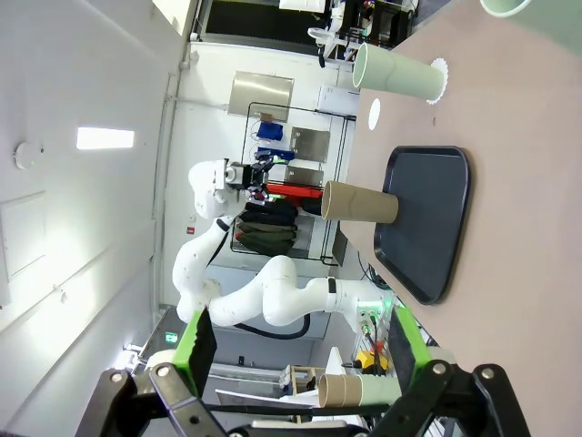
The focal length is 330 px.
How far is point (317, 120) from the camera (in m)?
4.215
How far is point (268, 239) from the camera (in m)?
4.156
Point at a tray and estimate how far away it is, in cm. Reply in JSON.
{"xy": [429, 177], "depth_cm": 56.7}
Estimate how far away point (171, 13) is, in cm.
359.4
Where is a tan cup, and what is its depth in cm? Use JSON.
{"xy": [346, 202], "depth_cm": 66.9}
